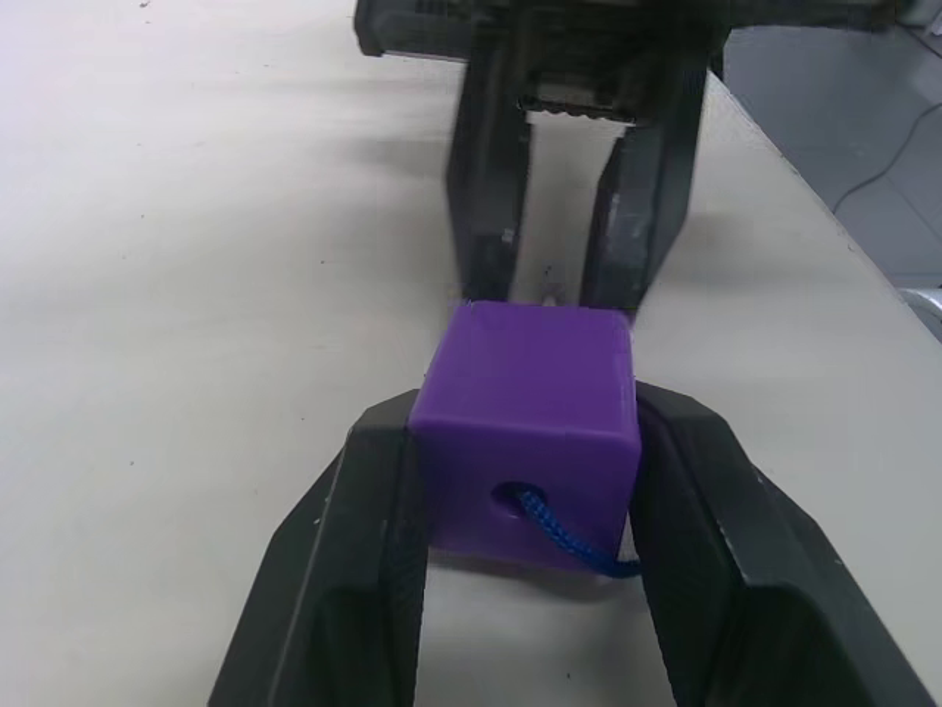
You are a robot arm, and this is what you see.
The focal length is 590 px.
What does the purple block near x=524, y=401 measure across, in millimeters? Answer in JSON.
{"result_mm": 29}
